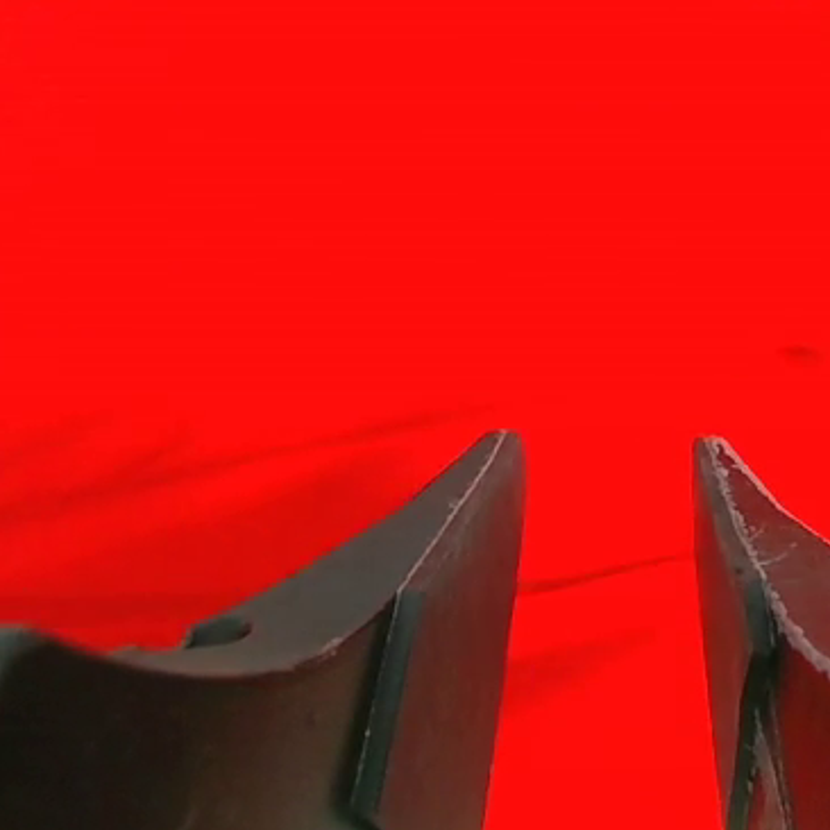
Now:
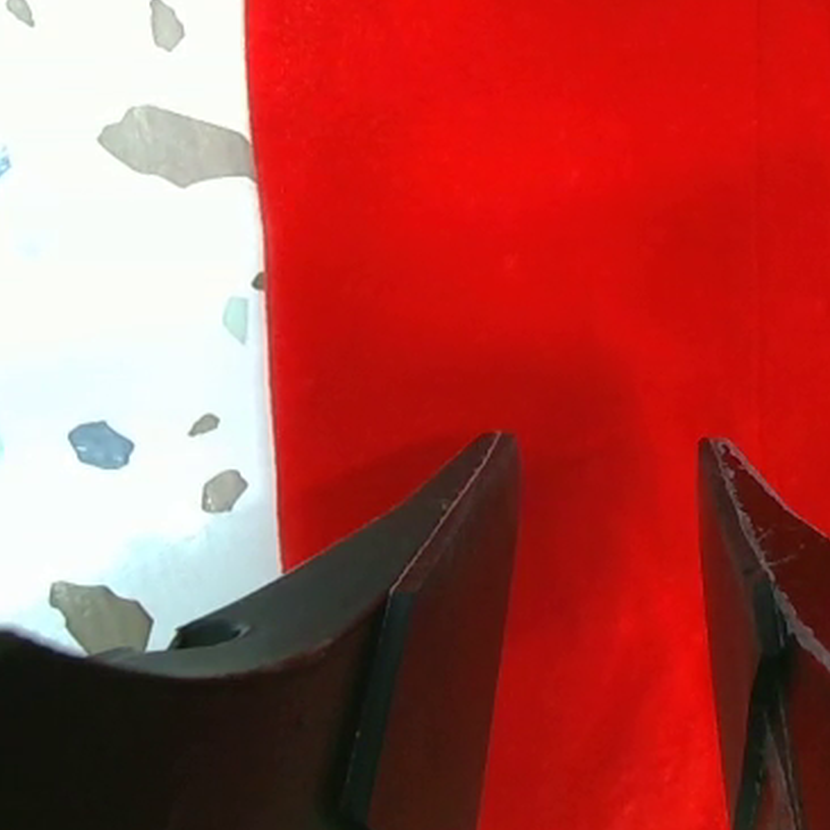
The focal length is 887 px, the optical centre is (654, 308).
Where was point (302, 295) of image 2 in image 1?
hidden
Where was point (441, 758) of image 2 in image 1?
on the gripper
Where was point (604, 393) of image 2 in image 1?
hidden
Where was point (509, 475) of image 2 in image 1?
on the gripper
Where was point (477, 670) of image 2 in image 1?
on the gripper
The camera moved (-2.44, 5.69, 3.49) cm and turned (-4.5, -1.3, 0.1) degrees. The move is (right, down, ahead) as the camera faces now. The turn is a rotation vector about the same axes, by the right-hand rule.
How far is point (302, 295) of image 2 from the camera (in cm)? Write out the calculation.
In image 1: hidden, so can't triangulate
Estimated depth ≈ 15.6 cm
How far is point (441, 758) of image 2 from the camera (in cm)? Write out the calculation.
In image 1: it moves with the camera, so can't triangulate
Estimated depth ≈ 8.9 cm
